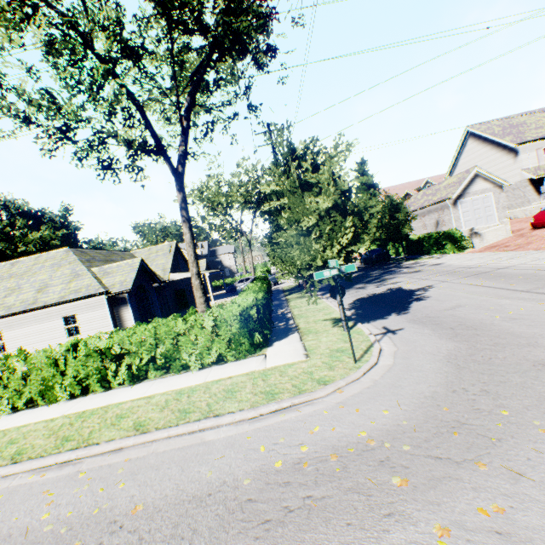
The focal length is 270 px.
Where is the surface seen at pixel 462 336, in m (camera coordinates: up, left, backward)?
(-1.56, -4.63, -6.63)

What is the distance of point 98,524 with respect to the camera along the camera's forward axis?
363 cm

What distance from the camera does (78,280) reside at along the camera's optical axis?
18844 mm

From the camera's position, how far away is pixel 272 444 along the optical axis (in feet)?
14.5

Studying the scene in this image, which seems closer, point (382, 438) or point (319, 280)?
point (382, 438)

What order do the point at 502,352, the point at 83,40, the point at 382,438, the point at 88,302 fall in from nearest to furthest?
the point at 382,438 < the point at 502,352 < the point at 83,40 < the point at 88,302

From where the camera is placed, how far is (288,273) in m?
8.52

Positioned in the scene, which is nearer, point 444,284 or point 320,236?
point 320,236

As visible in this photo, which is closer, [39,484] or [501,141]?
[39,484]

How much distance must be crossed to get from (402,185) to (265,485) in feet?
215

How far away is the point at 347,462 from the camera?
365 centimetres

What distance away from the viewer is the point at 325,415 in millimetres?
4801

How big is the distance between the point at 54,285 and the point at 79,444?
17.6 metres

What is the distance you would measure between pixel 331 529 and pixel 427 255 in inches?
1071

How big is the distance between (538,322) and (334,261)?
5118 millimetres

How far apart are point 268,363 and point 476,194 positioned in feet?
95.9

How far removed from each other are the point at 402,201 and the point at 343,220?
2004cm

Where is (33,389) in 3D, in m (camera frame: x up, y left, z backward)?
(-3.66, 7.46, -8.51)

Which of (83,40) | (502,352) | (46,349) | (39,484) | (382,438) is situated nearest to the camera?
(382,438)

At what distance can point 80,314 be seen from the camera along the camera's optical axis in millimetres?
17766

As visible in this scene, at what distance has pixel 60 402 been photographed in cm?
851

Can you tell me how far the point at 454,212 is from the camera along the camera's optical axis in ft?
87.1

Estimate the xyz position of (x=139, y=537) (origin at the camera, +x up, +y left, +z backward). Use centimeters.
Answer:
(-320, 161, -328)
